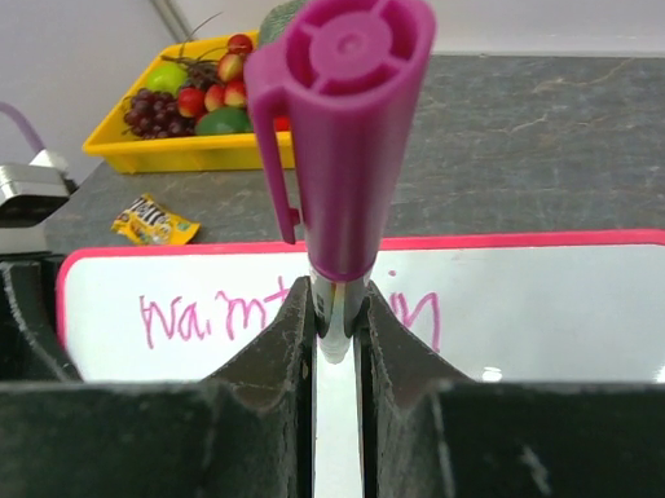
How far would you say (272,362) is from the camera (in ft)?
0.29

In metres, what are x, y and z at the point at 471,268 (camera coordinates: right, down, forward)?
(0.062, 0.009, 0.225)

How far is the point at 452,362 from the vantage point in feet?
0.75

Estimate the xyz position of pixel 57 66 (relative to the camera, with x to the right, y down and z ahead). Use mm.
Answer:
(-420, -279, 765)

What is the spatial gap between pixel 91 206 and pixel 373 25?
748 mm

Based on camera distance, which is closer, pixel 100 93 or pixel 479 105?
pixel 479 105

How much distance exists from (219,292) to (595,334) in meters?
0.19

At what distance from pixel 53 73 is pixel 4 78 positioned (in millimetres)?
70

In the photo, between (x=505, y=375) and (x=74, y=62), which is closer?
(x=505, y=375)

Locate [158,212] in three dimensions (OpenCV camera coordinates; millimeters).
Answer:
(-208, -44, 609)

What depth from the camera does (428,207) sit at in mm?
493

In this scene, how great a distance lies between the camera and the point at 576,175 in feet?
1.49

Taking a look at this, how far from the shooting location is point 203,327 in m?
0.29

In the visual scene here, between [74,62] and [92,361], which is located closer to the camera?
[92,361]

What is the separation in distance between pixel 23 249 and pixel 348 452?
24.6 cm

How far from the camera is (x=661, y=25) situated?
515mm

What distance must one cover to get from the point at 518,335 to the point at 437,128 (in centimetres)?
38.7

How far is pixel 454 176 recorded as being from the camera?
0.51 m

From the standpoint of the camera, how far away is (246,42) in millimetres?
684

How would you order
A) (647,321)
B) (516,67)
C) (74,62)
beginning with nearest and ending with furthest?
(647,321), (516,67), (74,62)

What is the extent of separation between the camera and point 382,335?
10.1 centimetres

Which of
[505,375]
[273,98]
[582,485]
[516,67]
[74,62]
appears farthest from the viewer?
[74,62]
